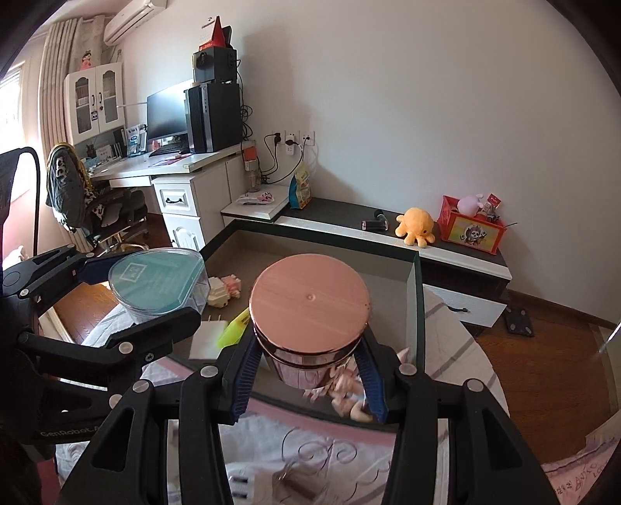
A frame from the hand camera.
range offset the yellow highlighter at column 233, row 328 behind the rose-gold lidded jar at column 309, row 306: 6 inches.
nearest to cam (the white block at column 207, row 342|the white desk at column 182, row 182): The white block.
the spot at pixel column 189, row 298 depth (from camera): 5 inches.
the spot at pixel column 435, row 218 distance from viewpoint: 47 inches.
farther from viewpoint the spot at pixel column 139, row 277 vs the spot at pixel column 263, row 159: The spot at pixel column 263, row 159.
the spot at pixel column 221, row 171 camera range: 43 inches.
lens-to-spot at pixel column 403, row 249 distance: 12 inches.
